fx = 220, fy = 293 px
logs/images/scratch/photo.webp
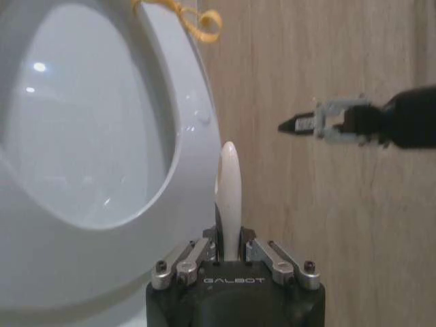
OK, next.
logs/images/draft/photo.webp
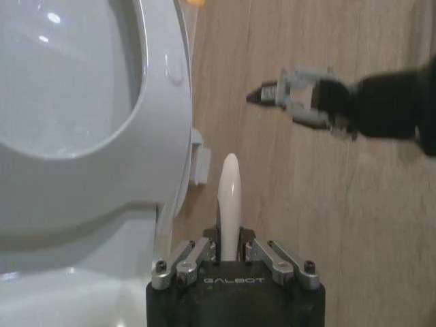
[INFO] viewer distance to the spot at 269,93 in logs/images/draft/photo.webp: 279 mm
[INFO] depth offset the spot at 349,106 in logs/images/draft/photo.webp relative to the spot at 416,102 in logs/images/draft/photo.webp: 37 mm
